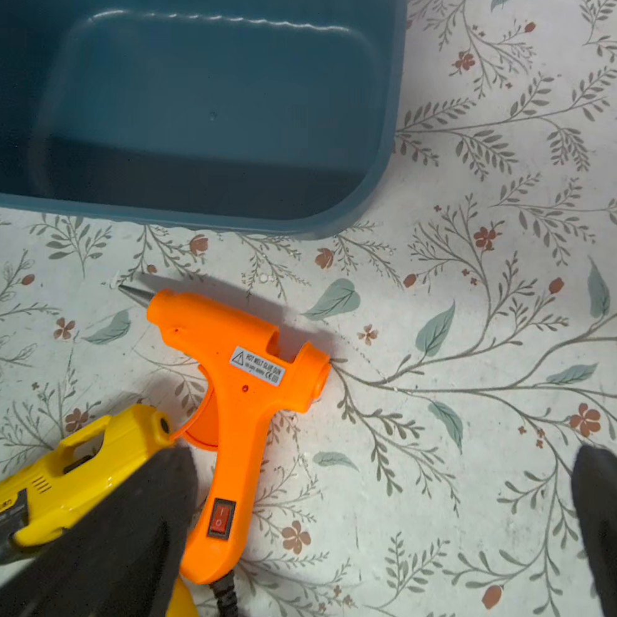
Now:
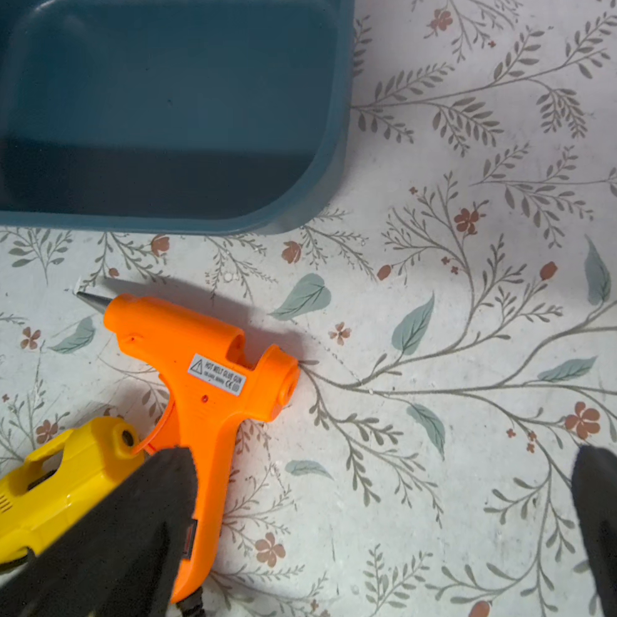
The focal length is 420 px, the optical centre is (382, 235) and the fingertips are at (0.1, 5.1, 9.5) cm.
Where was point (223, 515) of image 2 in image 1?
[253, 503]
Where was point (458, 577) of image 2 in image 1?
[473, 563]
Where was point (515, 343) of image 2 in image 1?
[527, 349]
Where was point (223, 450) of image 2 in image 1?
[259, 439]
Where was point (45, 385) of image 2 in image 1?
[77, 375]
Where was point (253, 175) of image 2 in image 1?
[296, 185]
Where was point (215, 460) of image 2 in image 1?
[253, 448]
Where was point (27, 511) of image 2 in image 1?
[68, 491]
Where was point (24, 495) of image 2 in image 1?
[62, 476]
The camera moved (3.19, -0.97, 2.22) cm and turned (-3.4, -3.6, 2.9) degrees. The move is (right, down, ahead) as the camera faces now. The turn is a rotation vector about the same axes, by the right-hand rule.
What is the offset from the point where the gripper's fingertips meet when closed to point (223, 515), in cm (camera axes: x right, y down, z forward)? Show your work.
In image 1: (253, 503)
Lens distortion: small
Without the rotation = (253, 503) rotated by (3.4, 3.6, -2.9) degrees = (298, 470)
Parallax in x = 298 - 223 = 75 px
Pixels from centre = 298 - 382 = -84 px
Depth = (focal length · move right - pixels from centre · move ahead) / parallax = (420 · 3.19 - (-84) · 2.22) / 75 = (1339.8 - (-186.48)) / 75 = 1526.28 / 75 = 20.4 cm
Right of the camera ≈ -7.8 cm
Down from the camera ≈ 12.7 cm
Offset = (right, down, depth) - fingertips = (-7.8, 12.7, 20.4) - (0.1, 5.1, 9.5) = (-7.9, 7.6, 10.9) cm
Between the fingers? no
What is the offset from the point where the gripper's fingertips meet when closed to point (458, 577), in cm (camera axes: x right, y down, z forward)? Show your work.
In image 1: (473, 563)
Lens distortion: small
Without the rotation = (473, 563) rotated by (3.4, 3.6, -2.9) degrees = (512, 524)
Parallax in x = 512 - 458 = 54 px
Pixels from centre = 512 - 382 = 130 px
Depth = (focal length · move right - pixels from centre · move ahead) / parallax = (420 · 3.19 - 130 · 2.22) / 54 = (1339.8 - 288.6) / 54 = 1051.2 / 54 = 19.5 cm
Right of the camera ≈ 3.5 cm
Down from the camera ≈ 14.8 cm
Offset = (right, down, depth) - fingertips = (3.5, 14.8, 19.5) - (0.1, 5.1, 9.5) = (3.4, 9.7, 10.0) cm
Between the fingers? no
